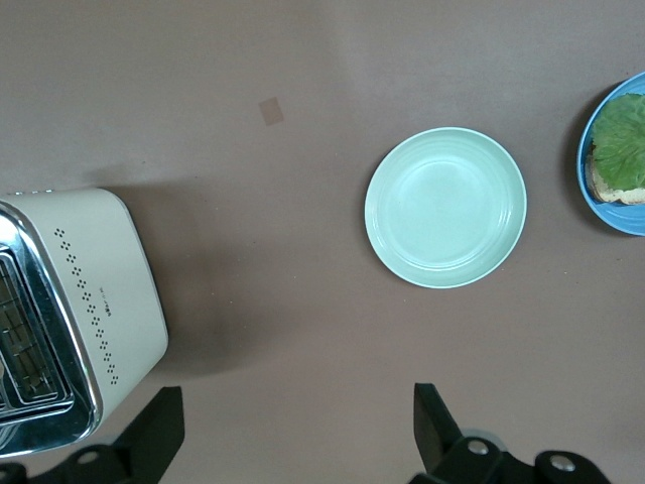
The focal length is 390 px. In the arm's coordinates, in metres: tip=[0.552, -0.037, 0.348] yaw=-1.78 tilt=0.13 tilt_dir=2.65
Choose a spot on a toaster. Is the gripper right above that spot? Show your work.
Toaster: at (96, 292)
Spot straight below the gripper: (327, 236)
Offset right in the picture: about -0.231 m
Offset up in the picture: about -0.030 m
Picture right, in the arm's axes = (cos(yaw), sin(yaw)) = (cos(-1.78), sin(-1.78)) = (-0.208, -0.978)
Picture up, in the arm's axes = (-sin(yaw), cos(yaw)) = (0.978, -0.208)
Move = offset right * picture right + offset up * picture up = -0.231 * (-0.208, -0.978) + (-0.030) * (0.978, -0.208) = (0.019, 0.232) m
Target = tip + move = (0.552, -0.037) + (0.019, 0.232) = (0.571, 0.195) m
Length of the move = sqrt(0.019^2 + 0.232^2) = 0.233 m
Lined up (within 0.02 m)? 0.233 >= 0.02, so no
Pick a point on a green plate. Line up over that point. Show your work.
Green plate: at (445, 207)
Spot straight below the gripper: (327, 236)
Offset right in the picture: about 0.152 m
Offset up in the picture: about 0.035 m
Picture right, in the arm's axes = (cos(yaw), sin(yaw)) = (cos(-1.78), sin(-1.78)) = (-0.208, -0.978)
Picture up, in the arm's axes = (-sin(yaw), cos(yaw)) = (0.978, -0.208)
Move = offset right * picture right + offset up * picture up = 0.152 * (-0.208, -0.978) + 0.035 * (0.978, -0.208) = (0.003, -0.156) m
Target = tip + move = (0.552, -0.037) + (0.003, -0.156) = (0.555, -0.193) m
Length of the move = sqrt(0.003^2 + (-0.156)^2) = 0.156 m
Lined up to begin with (within 0.02 m)? 0.156 >= 0.02, so no
